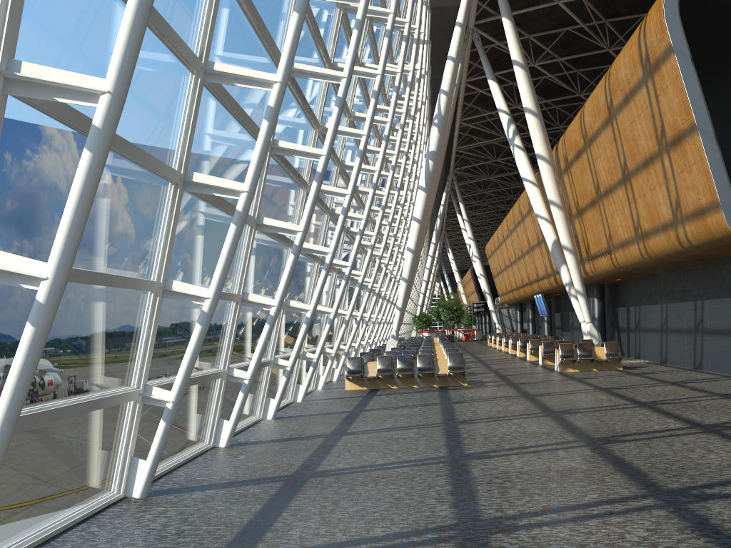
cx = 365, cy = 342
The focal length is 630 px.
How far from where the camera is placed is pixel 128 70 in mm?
3617

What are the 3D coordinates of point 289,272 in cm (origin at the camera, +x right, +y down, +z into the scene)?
(-109, -99, 901)

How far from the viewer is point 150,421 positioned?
706 cm

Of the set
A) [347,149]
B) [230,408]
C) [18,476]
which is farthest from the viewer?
[347,149]

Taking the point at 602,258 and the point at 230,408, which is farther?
the point at 602,258

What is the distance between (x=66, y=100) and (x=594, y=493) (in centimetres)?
530

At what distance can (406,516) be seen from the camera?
17.8 ft

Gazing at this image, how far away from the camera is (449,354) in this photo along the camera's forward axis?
16.8m

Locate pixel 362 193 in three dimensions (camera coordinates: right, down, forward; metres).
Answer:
(-0.09, -4.02, 17.02)

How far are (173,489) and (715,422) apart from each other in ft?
25.3

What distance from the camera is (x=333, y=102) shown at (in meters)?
12.7

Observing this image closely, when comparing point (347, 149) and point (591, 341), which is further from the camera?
point (591, 341)

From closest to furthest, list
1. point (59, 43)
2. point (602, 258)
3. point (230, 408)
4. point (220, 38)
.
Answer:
point (59, 43) → point (220, 38) → point (230, 408) → point (602, 258)

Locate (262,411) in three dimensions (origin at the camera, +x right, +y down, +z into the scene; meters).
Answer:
(-1.95, 1.30, 11.87)

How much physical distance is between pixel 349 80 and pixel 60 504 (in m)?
6.59

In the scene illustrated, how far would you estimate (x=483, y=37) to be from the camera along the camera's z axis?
111ft

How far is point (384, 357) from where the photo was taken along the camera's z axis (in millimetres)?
17004

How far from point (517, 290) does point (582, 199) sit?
2029 centimetres

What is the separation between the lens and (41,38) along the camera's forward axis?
4.08m

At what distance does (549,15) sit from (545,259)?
1324cm

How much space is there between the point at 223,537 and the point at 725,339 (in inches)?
616

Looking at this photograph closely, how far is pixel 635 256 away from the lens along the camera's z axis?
1791cm

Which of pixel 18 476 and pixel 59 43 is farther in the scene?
pixel 18 476
